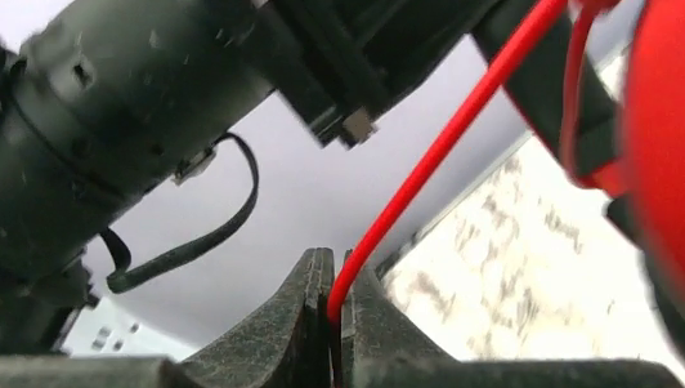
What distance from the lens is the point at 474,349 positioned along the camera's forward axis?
1.866 ft

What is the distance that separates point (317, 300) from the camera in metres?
0.114

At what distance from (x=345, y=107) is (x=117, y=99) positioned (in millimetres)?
62

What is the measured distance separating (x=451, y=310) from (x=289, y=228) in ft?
0.832

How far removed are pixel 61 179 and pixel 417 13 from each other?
0.383 feet

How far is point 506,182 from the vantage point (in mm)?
667

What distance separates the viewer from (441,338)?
61.3 centimetres

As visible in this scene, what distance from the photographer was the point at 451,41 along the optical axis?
17.9 cm

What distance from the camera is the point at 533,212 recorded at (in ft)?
1.991

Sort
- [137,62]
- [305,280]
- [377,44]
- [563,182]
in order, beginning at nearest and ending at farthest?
[305,280]
[137,62]
[377,44]
[563,182]

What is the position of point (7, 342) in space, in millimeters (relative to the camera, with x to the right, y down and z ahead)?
(-243, 107, 409)

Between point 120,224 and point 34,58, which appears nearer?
point 34,58

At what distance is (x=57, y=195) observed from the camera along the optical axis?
0.515 ft

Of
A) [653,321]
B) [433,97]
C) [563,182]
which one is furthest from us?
[433,97]

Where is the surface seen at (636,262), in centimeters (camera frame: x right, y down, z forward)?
(26.0, 6.0, 48.3)

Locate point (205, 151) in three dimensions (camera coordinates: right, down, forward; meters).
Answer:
(-0.043, -0.014, 0.179)

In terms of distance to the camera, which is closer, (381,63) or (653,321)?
(381,63)

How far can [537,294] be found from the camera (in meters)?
0.545

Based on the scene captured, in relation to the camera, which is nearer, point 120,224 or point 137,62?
point 137,62

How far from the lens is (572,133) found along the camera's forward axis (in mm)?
184

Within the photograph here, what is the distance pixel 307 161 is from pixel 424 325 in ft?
0.814

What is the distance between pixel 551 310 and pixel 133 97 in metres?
0.471

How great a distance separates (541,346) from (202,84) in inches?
17.86
